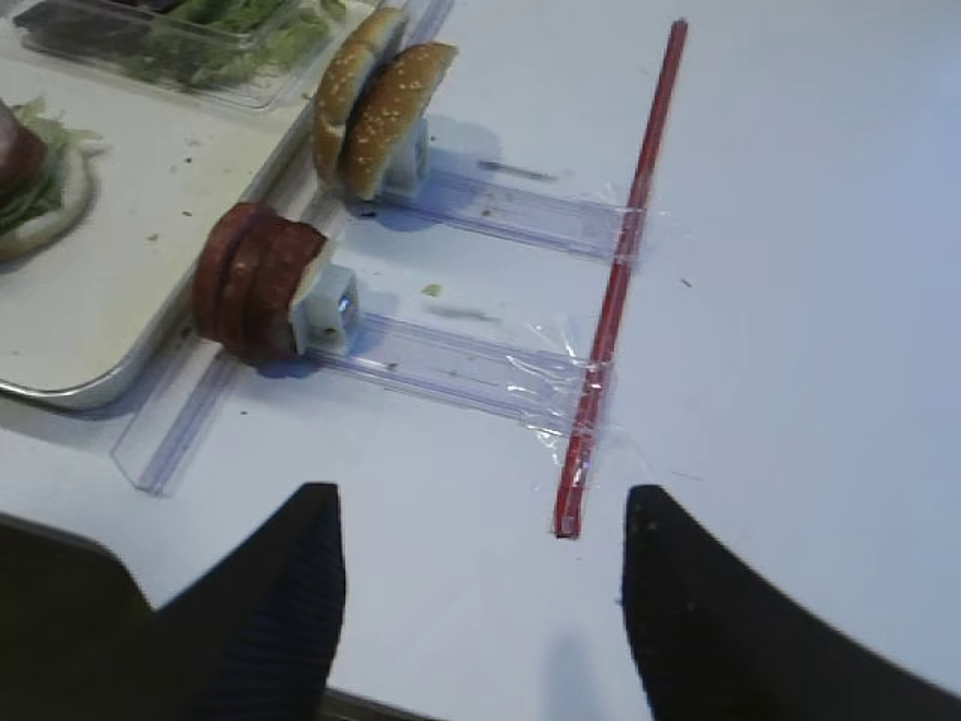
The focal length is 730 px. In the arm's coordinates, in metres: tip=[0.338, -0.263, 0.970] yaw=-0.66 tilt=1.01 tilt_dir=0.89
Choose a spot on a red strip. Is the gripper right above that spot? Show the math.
Red strip: pixel (623, 257)
Where the gripper would land: (468, 695)
Error right in the image ≈ 0.082 m
Error up in the image ≈ 0.214 m
Image right, in the arm's axes = (cos(yaw), sin(yaw)) = (cos(-0.66), sin(-0.66)) = (0.790, -0.613)
Image up, in the arm's axes = (-sin(yaw), cos(yaw)) = (0.613, 0.790)
Move = error right · image right + error up · image up = 0.082 · (0.790, -0.613) + 0.214 · (0.613, 0.790) = (0.196, 0.119) m
New position = tip + move = (0.338, -0.263) + (0.196, 0.119) = (0.534, -0.144) m
Distance to move = √(0.196² + 0.119²) = 0.229 m
Lined up (within 0.02 m)? 0.229 ≥ 0.02, so no
